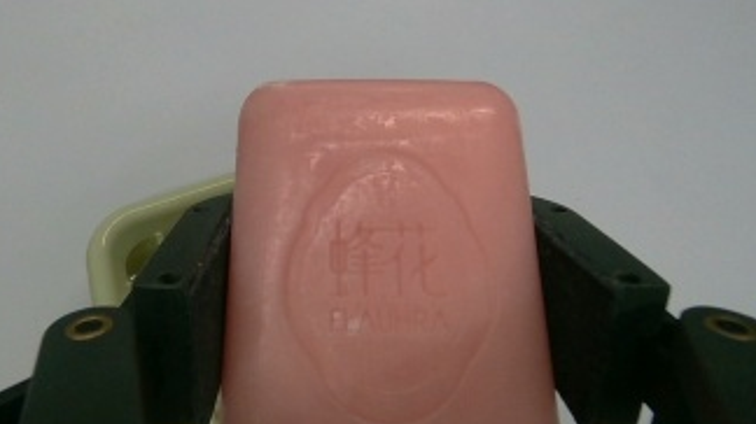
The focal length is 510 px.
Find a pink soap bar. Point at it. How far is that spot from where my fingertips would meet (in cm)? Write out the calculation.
Where the fingertips would meet: at (363, 236), depth ≈ 11.4 cm
Pink soap bar: at (390, 378), depth ≈ 7.4 cm
Forward = object depth − fingertip depth = 7.4 − 11.4 = -4.0 cm
Right of the fingertips ≈ 0.1 cm
Down from the fingertips ≈ 1.8 cm
Straight-line distance = √(forward² + right² + down²) = √((-4.0)² + 0.1² + 1.8²) = 4.4 cm
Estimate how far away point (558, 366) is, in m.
0.08
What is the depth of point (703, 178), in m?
0.24
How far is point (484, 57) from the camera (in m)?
0.28
